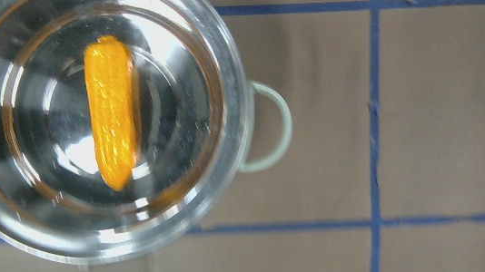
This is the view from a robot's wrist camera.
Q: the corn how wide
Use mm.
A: 36 millimeters
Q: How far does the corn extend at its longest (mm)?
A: 136 millimeters
